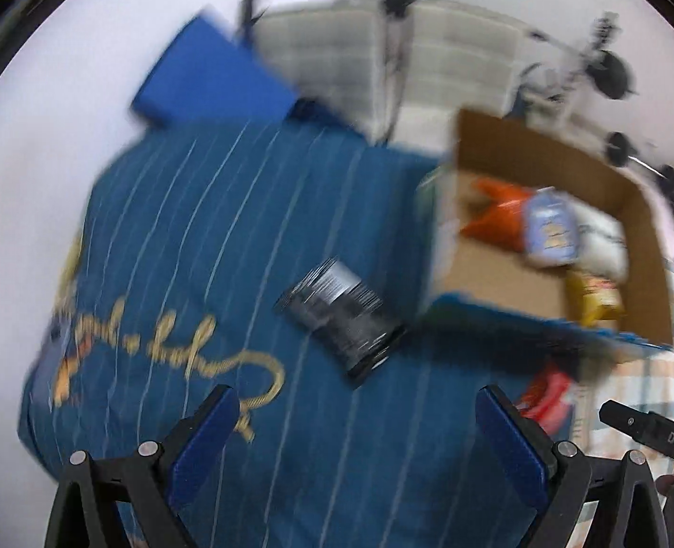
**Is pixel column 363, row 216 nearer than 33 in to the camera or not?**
yes

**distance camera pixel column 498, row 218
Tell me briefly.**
The distance between the lens and pixel column 498, row 218 is 321 mm.

